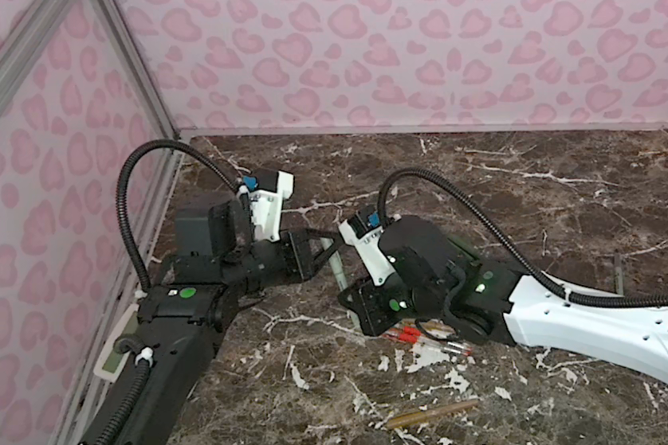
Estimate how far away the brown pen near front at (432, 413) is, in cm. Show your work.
True size ≈ 14.0 cm
Edges: (386, 425), (479, 401)
Apparent size = √((479 − 386)² + (425 − 401)²) = 96 px
Focal length ≈ 600 px
Depth = focal length × true size / apparent size = 600 × 14.0 / 96 = 87.5 cm
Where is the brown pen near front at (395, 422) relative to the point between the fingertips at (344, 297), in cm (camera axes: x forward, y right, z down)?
4.6, 6.7, 18.9
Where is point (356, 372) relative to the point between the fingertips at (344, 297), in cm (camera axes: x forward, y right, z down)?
9.7, 0.5, 13.4
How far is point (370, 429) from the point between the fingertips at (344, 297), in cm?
20.6
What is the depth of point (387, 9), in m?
1.061
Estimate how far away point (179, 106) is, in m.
1.218
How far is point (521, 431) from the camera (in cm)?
85.0
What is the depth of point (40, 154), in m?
0.882
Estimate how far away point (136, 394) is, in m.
0.488
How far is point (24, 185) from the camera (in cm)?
85.8
